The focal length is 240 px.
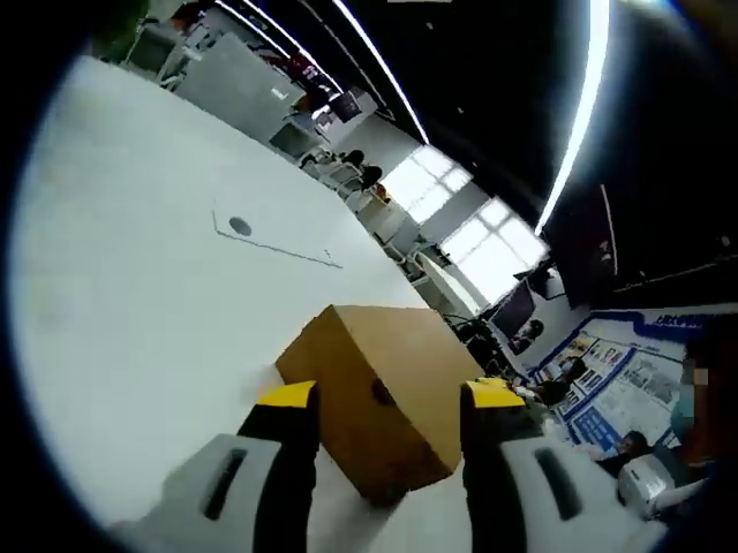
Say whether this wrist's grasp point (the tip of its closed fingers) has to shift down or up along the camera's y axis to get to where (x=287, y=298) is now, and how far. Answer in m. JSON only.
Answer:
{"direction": "up", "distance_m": 0.035}

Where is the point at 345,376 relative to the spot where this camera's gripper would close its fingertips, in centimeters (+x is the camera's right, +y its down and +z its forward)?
(-2.1, 0.4, 0.9)

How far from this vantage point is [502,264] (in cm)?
426.3

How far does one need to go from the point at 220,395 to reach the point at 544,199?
4500 mm

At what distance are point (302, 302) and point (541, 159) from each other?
379.8cm

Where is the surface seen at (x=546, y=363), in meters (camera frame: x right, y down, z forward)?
(2.880, 1.447, 3.484)

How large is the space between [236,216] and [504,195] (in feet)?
16.591

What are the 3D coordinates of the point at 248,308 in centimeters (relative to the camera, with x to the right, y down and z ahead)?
(-10.9, 2.0, 17.0)

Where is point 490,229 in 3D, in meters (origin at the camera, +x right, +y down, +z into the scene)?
(2.074, -1.049, 4.394)

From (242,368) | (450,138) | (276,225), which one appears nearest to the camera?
(242,368)

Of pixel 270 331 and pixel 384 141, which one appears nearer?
pixel 270 331

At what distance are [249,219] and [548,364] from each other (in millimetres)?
4631

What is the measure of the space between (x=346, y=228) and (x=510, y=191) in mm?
4483

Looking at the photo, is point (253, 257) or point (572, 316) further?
point (572, 316)

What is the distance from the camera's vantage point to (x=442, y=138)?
425.6 cm

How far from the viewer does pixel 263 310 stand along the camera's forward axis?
0.600 feet

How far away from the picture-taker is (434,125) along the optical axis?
3978mm

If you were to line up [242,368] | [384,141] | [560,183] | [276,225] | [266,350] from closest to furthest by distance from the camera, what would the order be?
1. [242,368]
2. [266,350]
3. [276,225]
4. [560,183]
5. [384,141]

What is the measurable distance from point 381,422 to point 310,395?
0.046m

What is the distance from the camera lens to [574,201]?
8.303 feet

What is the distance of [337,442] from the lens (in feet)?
0.420

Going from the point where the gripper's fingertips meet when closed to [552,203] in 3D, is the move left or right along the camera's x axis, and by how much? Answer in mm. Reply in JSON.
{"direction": "right", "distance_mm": 2429}

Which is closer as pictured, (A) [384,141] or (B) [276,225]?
(B) [276,225]

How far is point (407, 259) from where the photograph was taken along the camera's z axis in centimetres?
260.5

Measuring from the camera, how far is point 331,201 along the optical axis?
0.746m

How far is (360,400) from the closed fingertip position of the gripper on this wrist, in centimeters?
2.1

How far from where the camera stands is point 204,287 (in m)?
0.143
